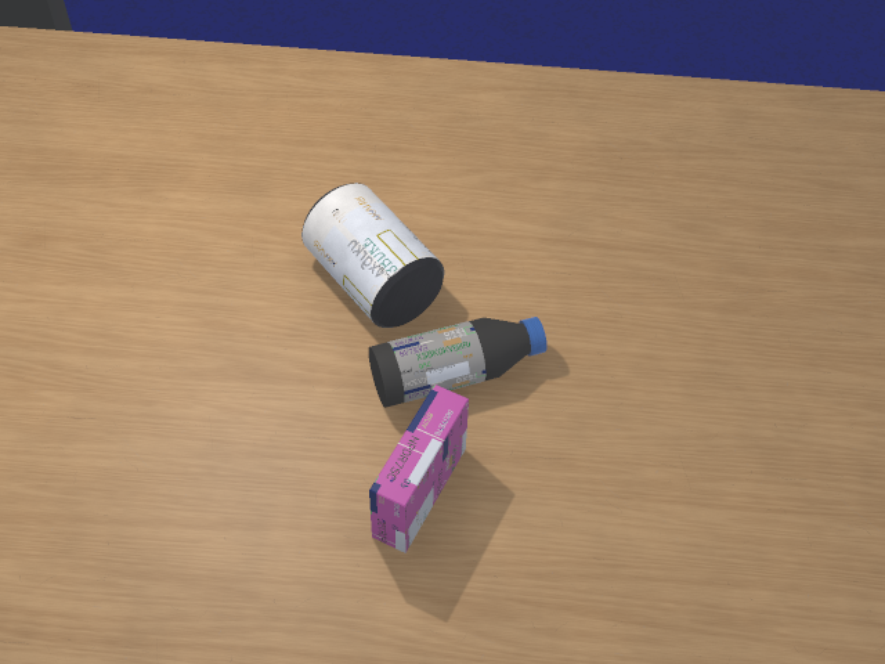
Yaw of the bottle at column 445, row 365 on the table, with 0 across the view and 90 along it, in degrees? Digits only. 18
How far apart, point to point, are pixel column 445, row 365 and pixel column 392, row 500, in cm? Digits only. 14
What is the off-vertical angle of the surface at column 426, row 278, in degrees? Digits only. 0
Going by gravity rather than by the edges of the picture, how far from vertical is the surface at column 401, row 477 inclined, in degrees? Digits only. 90
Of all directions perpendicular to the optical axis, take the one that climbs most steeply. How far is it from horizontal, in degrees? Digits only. 36
